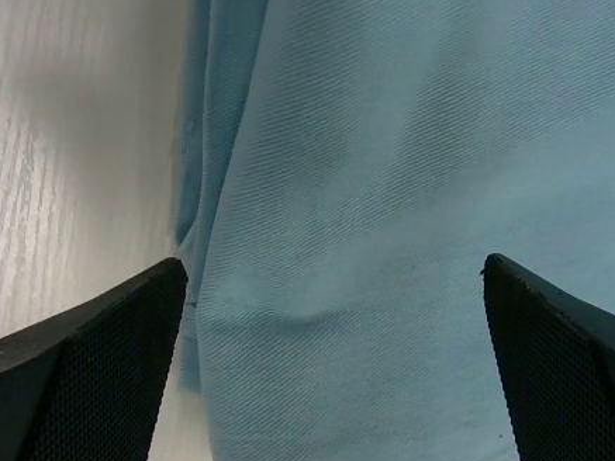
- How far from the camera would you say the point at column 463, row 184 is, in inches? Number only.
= 7.7
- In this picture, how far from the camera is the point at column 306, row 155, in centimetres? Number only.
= 16.8
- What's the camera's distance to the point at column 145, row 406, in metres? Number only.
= 0.125
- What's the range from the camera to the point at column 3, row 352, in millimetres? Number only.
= 88
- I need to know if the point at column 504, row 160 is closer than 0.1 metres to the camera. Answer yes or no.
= No
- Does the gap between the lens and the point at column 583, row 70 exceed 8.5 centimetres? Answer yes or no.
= Yes
